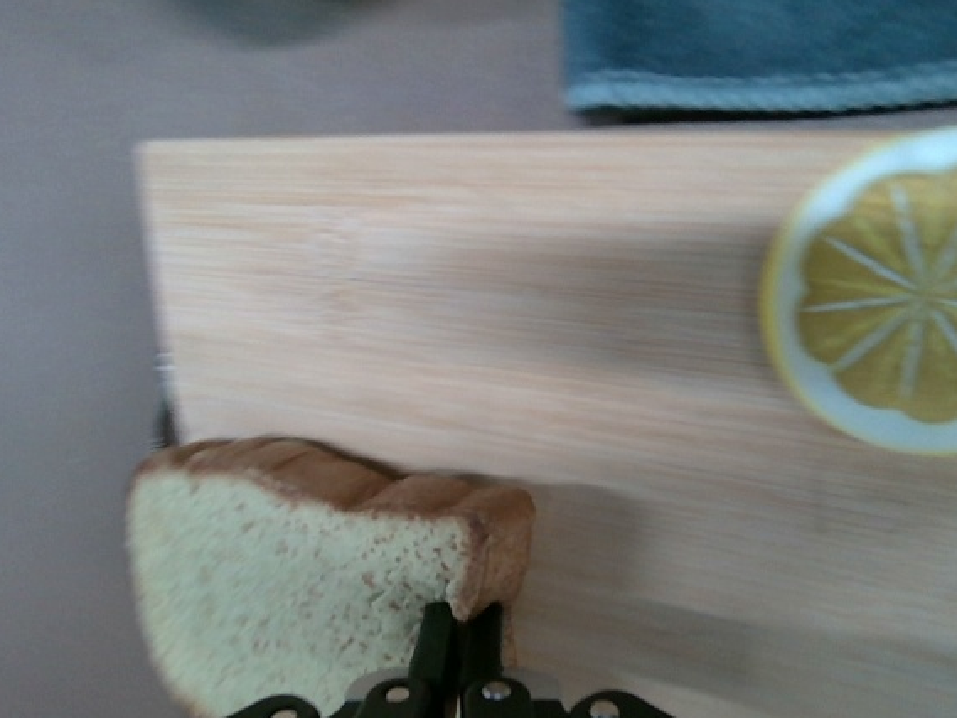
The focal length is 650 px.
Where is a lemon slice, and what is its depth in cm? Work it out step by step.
Pixel: (917, 289)
Endpoints: (901, 137), (901, 450)
Apparent size = 450 - 137 = 313 px
True size ≈ 5.8 cm
Depth = focal length × true size / apparent size = 650 × 5.8 / 313 = 12.0 cm
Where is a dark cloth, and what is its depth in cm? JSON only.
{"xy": [807, 51], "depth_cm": 12.4}
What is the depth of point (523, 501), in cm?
16.5
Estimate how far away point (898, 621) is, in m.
0.139
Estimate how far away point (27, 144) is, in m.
0.220
